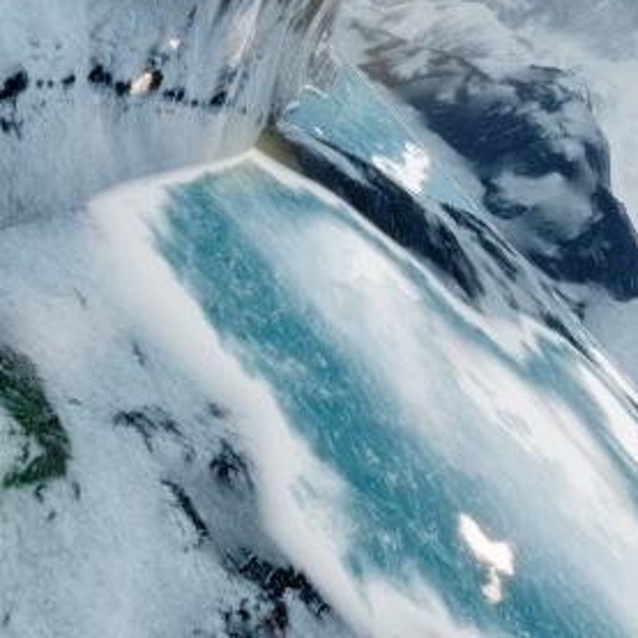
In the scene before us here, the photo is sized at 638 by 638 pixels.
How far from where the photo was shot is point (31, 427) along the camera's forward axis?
4748mm

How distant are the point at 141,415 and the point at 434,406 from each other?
784 cm

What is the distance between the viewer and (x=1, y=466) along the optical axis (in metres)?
4.31

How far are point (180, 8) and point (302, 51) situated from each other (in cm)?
1027

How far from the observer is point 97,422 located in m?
5.50

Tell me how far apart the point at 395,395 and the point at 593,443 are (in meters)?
8.93

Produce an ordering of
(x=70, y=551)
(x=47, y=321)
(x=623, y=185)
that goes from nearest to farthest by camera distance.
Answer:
1. (x=70, y=551)
2. (x=47, y=321)
3. (x=623, y=185)

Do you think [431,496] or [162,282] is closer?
[162,282]

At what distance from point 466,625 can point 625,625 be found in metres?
5.37

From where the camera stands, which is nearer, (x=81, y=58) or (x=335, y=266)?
(x=81, y=58)

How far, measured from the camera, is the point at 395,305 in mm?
15295

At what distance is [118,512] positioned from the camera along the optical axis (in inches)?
198

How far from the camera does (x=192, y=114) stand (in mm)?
10951

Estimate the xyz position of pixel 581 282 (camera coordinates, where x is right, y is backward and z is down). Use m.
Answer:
(10.11, -32.64, -1.76)

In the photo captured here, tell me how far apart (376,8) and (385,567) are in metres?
75.3

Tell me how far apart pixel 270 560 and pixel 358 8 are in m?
74.4

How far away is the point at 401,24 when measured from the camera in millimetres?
67535

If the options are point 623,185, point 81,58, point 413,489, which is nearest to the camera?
point 81,58

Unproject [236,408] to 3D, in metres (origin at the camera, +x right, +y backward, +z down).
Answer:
(-0.91, -7.70, 0.89)

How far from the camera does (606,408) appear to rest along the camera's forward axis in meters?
23.7

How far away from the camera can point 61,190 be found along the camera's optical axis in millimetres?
7326

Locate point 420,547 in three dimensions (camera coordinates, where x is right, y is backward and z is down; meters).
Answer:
(1.05, -9.47, 2.60)

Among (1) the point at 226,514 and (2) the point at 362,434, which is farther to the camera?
(2) the point at 362,434
